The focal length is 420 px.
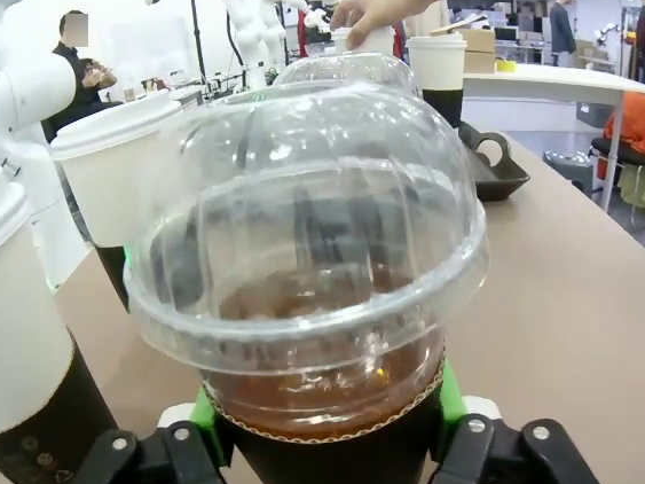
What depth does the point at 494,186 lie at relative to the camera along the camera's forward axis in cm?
41.2

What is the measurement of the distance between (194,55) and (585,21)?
5.70 metres

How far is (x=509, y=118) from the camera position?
411.5cm

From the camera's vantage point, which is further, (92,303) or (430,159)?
(92,303)

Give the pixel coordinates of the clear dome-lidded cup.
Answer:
(311, 298)

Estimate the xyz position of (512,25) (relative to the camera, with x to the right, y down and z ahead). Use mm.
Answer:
(2862, -3313, 5255)

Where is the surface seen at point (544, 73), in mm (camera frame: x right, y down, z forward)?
(997, -767, 1582)

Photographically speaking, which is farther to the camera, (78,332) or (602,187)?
(602,187)

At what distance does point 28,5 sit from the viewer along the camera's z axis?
6.712 ft

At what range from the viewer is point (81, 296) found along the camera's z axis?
355 mm

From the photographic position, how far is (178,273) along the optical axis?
8.4 centimetres

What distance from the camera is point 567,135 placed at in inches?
145.81

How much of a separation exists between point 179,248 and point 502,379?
0.21 m

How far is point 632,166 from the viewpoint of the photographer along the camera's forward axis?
6.659 ft

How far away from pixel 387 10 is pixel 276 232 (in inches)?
19.40

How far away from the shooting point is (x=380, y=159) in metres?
0.08

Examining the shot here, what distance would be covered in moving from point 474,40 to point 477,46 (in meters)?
0.03

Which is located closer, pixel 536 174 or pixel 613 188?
pixel 536 174
